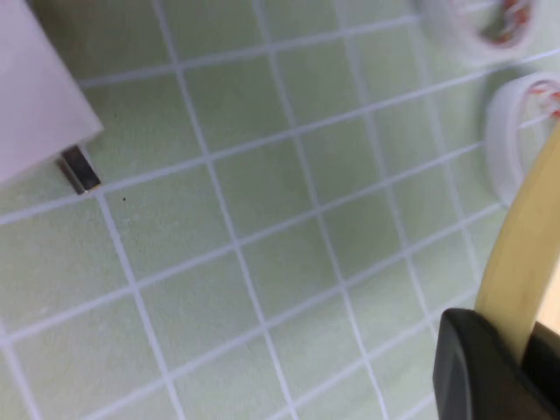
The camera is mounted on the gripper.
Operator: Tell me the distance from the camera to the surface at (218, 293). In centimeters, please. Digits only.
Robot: 24.0
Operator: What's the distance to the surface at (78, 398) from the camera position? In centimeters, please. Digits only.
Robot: 20.8
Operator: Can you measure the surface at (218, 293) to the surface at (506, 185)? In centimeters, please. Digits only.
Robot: 19.6
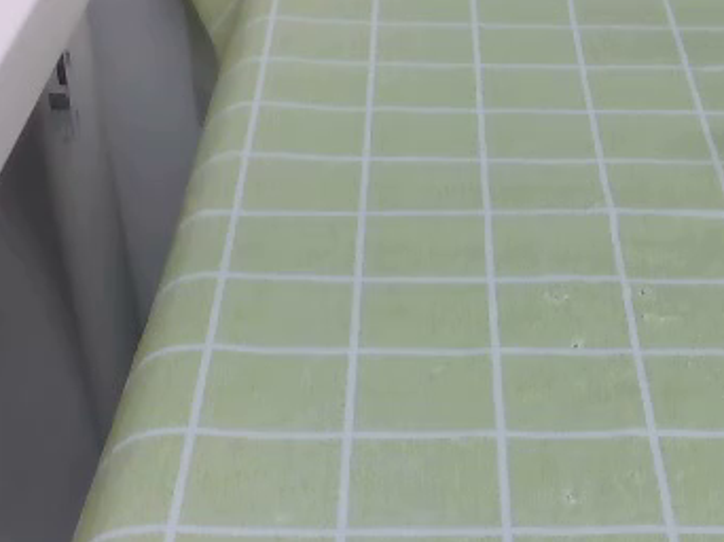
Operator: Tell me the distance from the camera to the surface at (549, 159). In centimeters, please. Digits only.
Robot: 55.6
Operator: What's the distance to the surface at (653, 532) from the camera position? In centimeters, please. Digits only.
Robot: 38.3
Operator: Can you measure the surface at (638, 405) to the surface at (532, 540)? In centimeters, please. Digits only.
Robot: 7.2
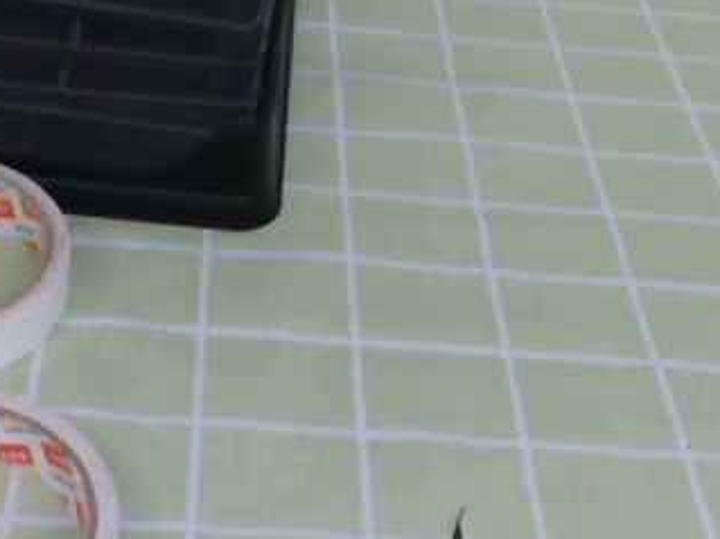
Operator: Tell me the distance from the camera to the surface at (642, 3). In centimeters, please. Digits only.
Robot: 63.8
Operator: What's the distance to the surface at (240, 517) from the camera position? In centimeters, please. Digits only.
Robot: 36.7
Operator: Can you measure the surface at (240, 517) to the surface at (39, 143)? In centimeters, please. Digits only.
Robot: 16.3
